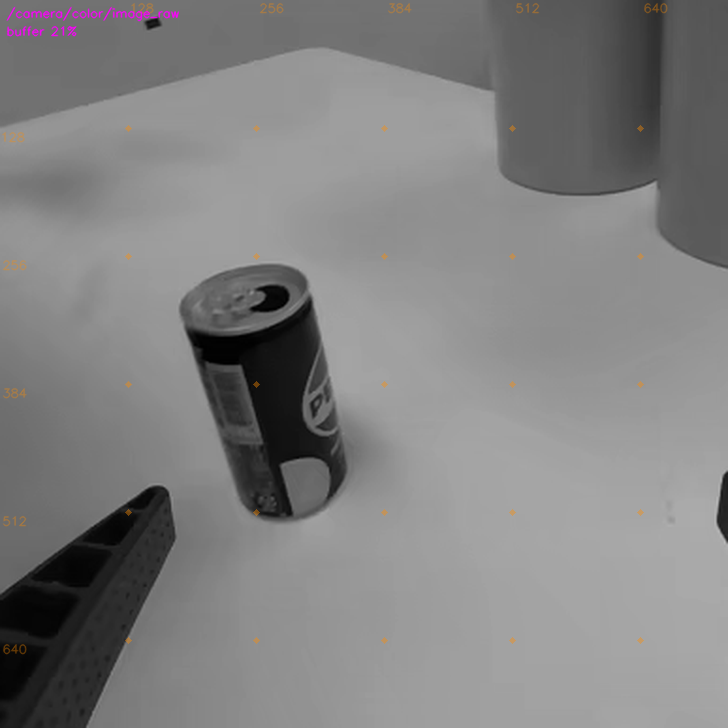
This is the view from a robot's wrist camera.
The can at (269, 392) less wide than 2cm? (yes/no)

No

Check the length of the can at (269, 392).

11.4cm

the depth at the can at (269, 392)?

29.4cm

